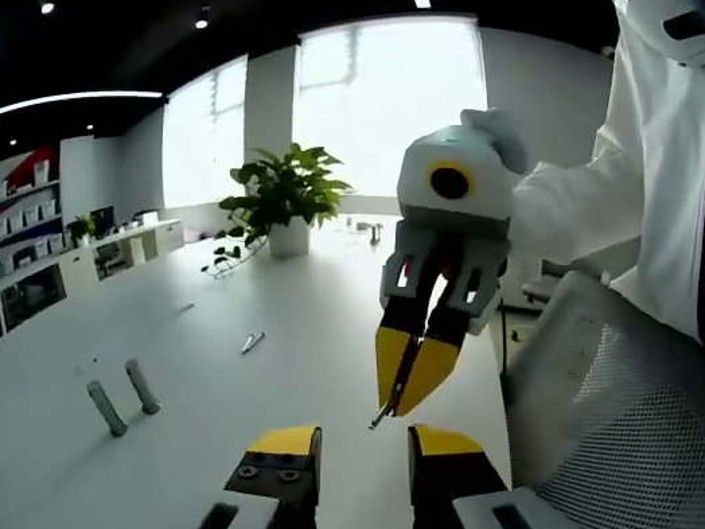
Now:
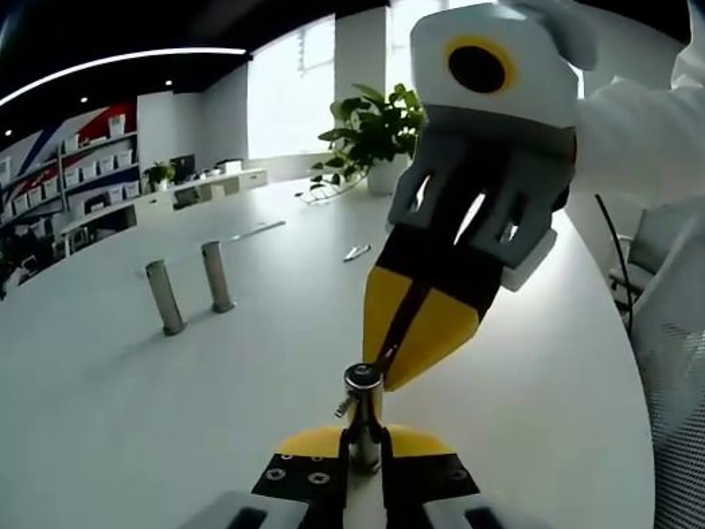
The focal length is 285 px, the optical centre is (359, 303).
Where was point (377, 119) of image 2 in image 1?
[273, 182]
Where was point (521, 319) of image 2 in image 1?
hidden
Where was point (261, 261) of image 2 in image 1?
[175, 356]
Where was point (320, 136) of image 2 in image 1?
[222, 203]
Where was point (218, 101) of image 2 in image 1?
[136, 147]
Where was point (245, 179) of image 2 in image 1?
[162, 232]
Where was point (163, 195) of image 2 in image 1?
[85, 252]
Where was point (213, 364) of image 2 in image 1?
[154, 460]
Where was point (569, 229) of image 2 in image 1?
hidden
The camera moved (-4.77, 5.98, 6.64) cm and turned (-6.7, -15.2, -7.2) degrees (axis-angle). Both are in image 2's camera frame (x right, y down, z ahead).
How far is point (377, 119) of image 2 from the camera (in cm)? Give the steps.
Match in image 1: (273, 182)
Lens distortion: too large to triangulate
Depth by eye ≈ 70.0 cm
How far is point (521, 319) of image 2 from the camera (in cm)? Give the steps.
Match in image 1: hidden, so can't triangulate
Depth by eye ≈ 23.8 cm
